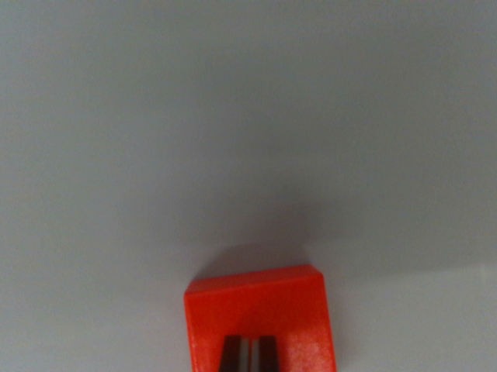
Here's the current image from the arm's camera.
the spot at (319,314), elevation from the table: 1.9 cm
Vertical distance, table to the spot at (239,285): 1.7 cm
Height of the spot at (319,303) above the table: 1.8 cm
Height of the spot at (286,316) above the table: 1.9 cm
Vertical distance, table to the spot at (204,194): 0.0 cm
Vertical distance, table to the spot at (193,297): 1.8 cm
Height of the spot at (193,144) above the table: 0.0 cm
